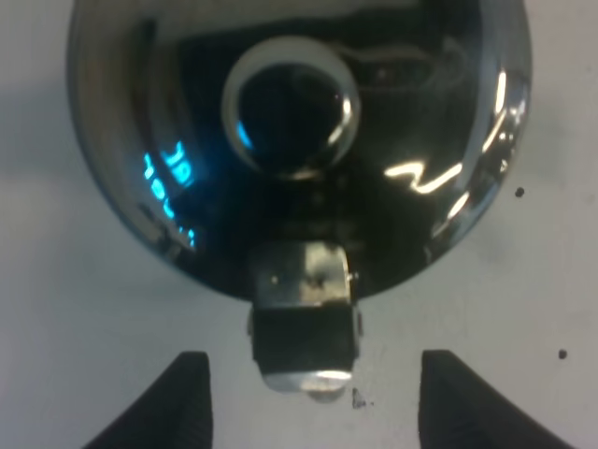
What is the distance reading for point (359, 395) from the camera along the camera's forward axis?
0.658ft

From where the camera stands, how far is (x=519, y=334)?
199mm

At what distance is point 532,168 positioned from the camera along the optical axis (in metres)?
0.197

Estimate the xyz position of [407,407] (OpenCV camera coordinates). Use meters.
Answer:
(0.038, 0.065, 0.200)

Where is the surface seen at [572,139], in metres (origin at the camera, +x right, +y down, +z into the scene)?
(0.095, -0.028, 0.198)

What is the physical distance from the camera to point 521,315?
19.9 cm

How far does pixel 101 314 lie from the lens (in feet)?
0.662

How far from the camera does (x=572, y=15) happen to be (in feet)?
0.644

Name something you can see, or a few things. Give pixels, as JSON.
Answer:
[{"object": "stainless steel teapot", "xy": [420, 140]}, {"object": "loop handle", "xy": [304, 327]}]

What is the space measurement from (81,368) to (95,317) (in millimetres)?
19

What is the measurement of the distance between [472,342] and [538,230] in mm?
45

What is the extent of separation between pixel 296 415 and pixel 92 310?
0.265 ft

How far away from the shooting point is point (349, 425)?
0.657 ft

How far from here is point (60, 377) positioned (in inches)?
8.02

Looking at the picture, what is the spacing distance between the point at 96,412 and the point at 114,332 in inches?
1.15
